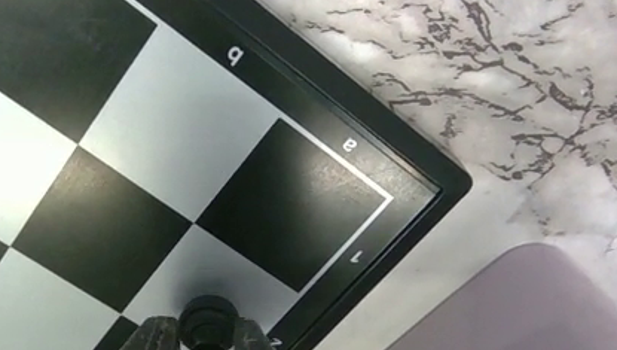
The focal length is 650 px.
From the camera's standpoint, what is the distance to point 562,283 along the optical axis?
16.2cm

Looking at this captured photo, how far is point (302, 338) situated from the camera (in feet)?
0.532

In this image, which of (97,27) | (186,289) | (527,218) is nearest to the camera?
(97,27)

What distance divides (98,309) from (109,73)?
0.058 metres

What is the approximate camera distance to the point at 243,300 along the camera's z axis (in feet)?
0.515

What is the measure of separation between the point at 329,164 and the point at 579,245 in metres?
0.077

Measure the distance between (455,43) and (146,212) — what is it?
81mm

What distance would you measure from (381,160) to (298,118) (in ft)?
0.069

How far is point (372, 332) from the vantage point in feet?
0.602

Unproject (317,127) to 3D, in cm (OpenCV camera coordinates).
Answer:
(0.1, -1.0, 14.4)

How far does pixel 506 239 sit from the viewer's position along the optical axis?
177 millimetres

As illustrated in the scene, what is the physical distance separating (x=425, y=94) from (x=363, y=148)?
2.5 cm

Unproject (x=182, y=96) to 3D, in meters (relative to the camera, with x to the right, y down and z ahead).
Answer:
(-0.027, -0.017, 0.138)

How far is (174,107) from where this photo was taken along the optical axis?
0.456ft

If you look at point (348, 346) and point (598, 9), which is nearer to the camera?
point (598, 9)

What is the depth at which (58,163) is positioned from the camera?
140mm

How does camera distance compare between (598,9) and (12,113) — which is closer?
(12,113)

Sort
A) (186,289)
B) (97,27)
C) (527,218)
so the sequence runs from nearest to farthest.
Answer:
(97,27), (186,289), (527,218)

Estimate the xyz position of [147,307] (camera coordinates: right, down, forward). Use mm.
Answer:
(-40, 33, 155)

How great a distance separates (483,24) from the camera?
157 mm

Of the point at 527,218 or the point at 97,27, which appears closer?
the point at 97,27

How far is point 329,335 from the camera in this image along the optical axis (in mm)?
182

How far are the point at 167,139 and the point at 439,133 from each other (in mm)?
67
